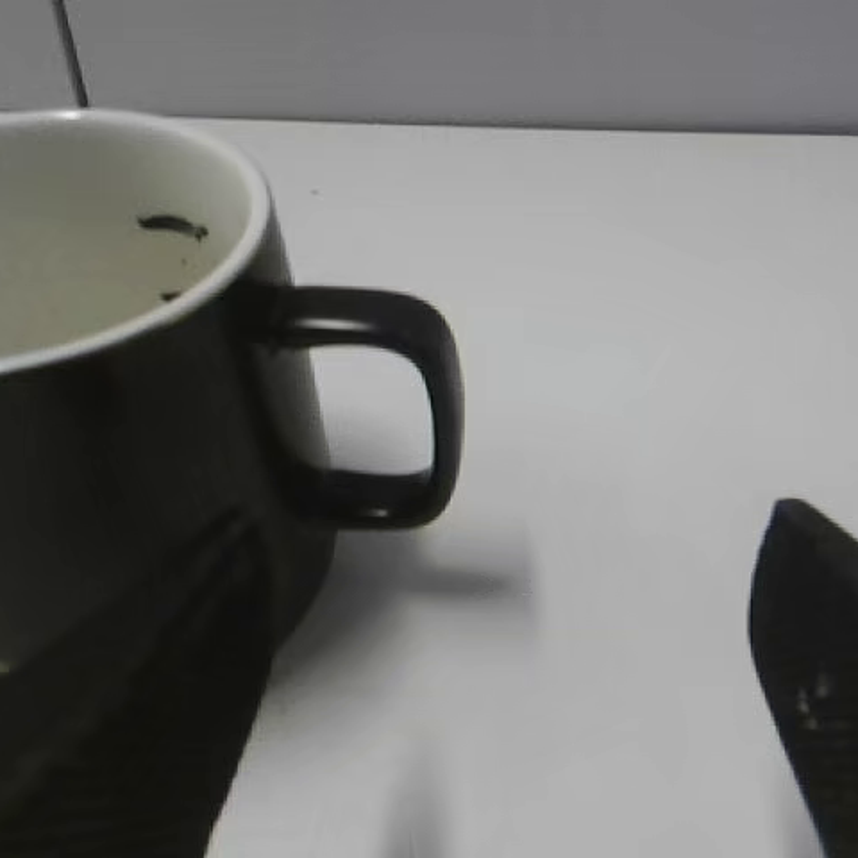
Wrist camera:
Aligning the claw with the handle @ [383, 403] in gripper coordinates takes 1.3 inches left and 1.0 inches down.
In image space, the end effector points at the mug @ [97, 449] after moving up.
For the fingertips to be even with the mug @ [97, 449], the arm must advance 0.5 inches.
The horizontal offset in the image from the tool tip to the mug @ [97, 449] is 2.3 inches left.
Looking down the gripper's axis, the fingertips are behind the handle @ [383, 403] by 4.4 inches.
